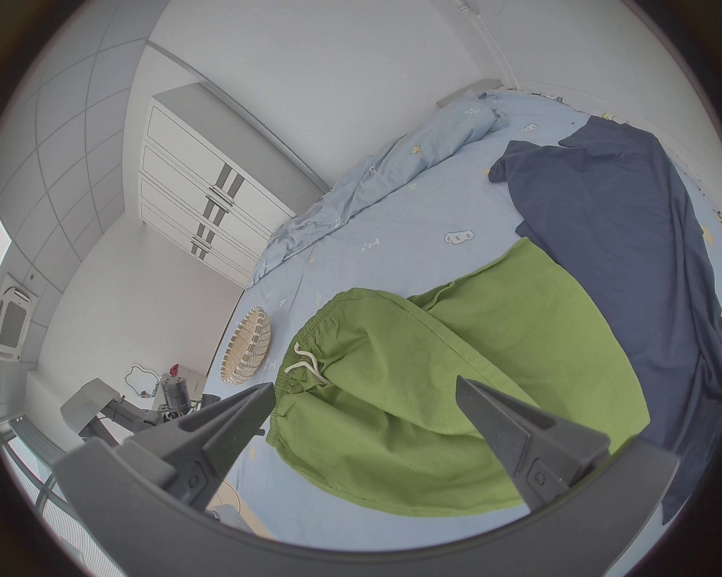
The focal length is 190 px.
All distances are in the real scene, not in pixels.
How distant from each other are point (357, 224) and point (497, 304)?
0.503m

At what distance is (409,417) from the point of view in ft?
0.610

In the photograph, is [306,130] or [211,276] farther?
[211,276]

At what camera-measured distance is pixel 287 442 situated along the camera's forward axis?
0.276m

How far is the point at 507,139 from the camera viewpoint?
343 millimetres

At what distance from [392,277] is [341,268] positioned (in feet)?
0.635

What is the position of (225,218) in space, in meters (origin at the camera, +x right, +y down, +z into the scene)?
(-1.170, -0.610, 1.438)

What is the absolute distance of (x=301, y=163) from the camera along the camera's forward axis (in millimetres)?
1479

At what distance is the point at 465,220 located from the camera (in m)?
0.322

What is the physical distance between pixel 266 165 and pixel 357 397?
1.652m

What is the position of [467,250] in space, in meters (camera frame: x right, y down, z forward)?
(0.175, -0.062, 0.289)

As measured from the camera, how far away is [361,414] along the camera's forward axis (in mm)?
246

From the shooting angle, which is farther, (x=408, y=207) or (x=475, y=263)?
(x=408, y=207)

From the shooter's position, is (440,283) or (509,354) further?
(440,283)

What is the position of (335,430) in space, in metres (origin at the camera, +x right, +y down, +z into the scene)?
(-0.034, 0.199, 0.235)

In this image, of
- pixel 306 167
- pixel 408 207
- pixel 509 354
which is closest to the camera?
pixel 509 354

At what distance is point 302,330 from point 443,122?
0.730m

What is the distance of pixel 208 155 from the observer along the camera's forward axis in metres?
0.973

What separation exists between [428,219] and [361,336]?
0.924 feet

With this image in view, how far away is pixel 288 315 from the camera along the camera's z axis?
0.588m

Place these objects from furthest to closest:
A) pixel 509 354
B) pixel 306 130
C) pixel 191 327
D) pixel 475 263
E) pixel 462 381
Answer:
pixel 191 327 → pixel 306 130 → pixel 475 263 → pixel 509 354 → pixel 462 381

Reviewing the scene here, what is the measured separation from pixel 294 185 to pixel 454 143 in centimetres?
133.1

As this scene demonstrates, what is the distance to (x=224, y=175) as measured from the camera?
1.106m
